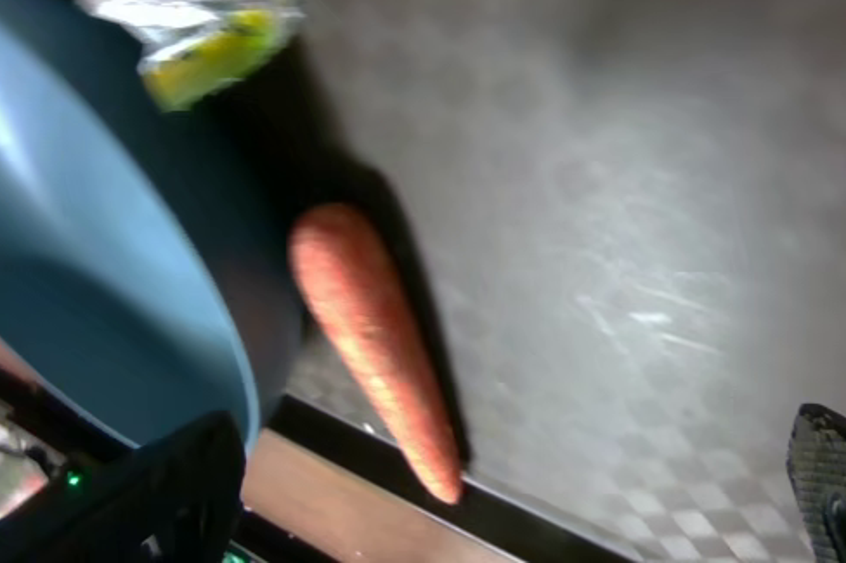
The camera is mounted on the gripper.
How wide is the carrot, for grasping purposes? Around 24 mm.
